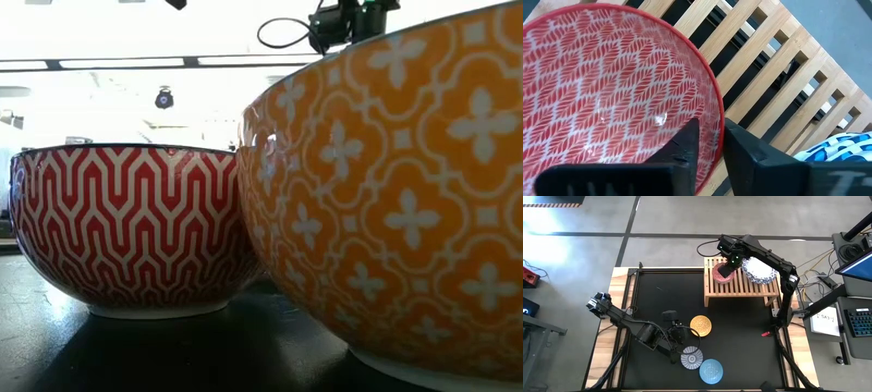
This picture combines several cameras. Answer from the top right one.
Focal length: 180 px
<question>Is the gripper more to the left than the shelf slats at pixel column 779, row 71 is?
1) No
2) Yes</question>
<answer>2)</answer>
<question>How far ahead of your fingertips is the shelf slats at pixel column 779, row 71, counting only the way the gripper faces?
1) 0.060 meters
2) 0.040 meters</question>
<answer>1)</answer>
